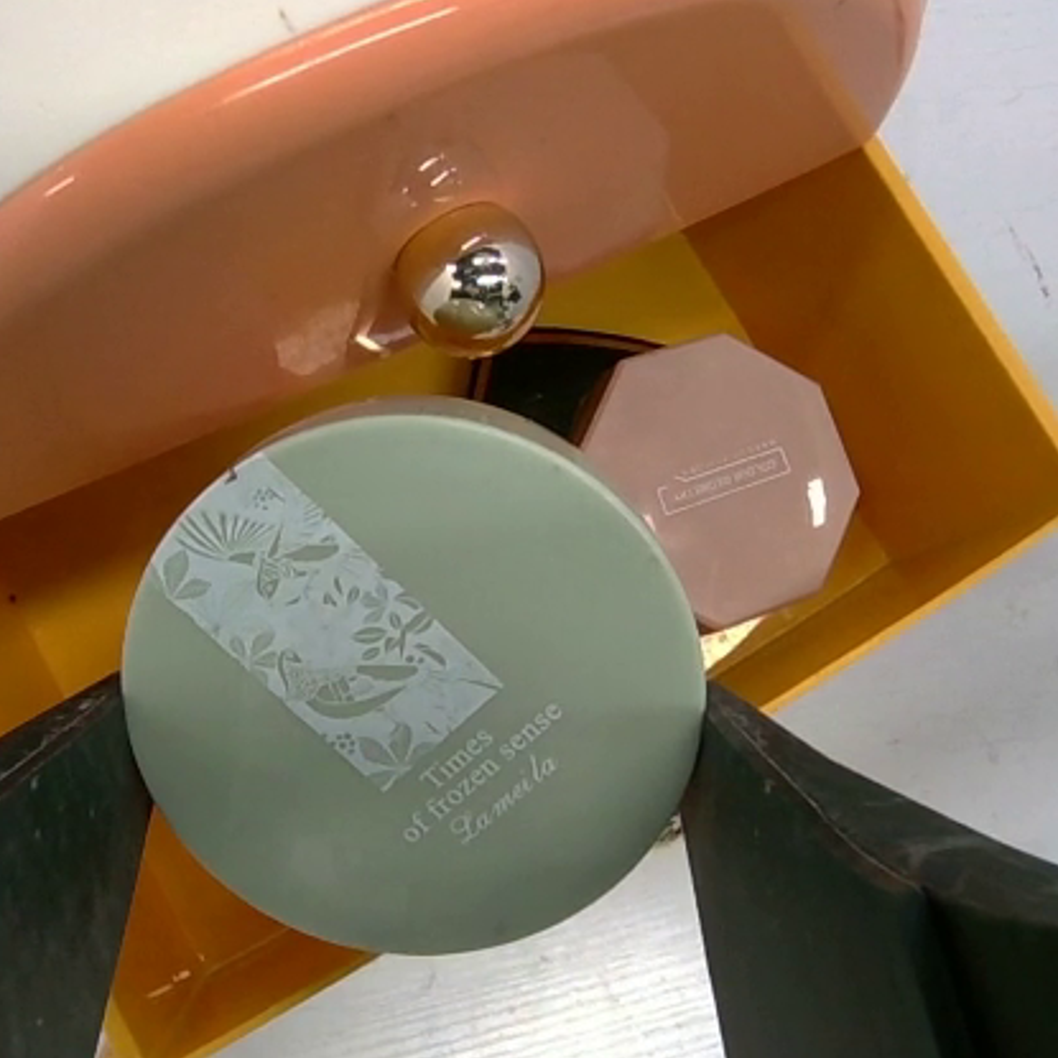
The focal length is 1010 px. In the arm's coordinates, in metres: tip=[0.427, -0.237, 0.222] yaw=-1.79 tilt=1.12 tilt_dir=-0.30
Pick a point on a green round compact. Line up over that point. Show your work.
Green round compact: pixel (414, 674)
Going straight down, the gripper lands at: (416, 701)
Offset right in the picture ≈ -0.004 m
Offset up in the picture ≈ 0.000 m
Picture right, in the arm's axes = (cos(yaw), sin(yaw)) = (cos(-1.79), sin(-1.79)) = (-0.217, -0.976)
Picture up, in the arm's axes = (-sin(yaw), cos(yaw)) = (0.976, -0.217)
Move = offset right × picture right + offset up × picture up = -0.004 × (-0.217, -0.976) + 0.000 × (0.976, -0.217) = (0.001, 0.004) m
Goal = tip + move = (0.427, -0.237) + (0.001, 0.004) = (0.428, -0.233) m
Length of the move = √(0.001² + 0.004²) = 0.004 m
Already lined up (within 0.02 m)? 0.004 < 0.02, so yes
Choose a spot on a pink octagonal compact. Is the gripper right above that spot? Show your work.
Pink octagonal compact: pixel (720, 472)
Going straight down, the gripper lands at: (416, 701)
Offset right in the picture ≈ 0.072 m
Offset up in the picture ≈ 0.056 m
Picture right, in the arm's axes = (cos(yaw), sin(yaw)) = (cos(-1.79), sin(-1.79)) = (-0.217, -0.976)
Picture up, in the arm's axes = (-sin(yaw), cos(yaw)) = (0.976, -0.217)
Move = offset right × picture right + offset up × picture up = 0.072 × (-0.217, -0.976) + 0.056 × (0.976, -0.217) = (0.039, -0.082) m
Goal = tip + move = (0.427, -0.237) + (0.039, -0.082) = (0.466, -0.319) m
Length of the move = √(0.039² + (-0.082)²) = 0.091 m
Lined up (within 0.02 m)? 0.091 ≥ 0.02, so no
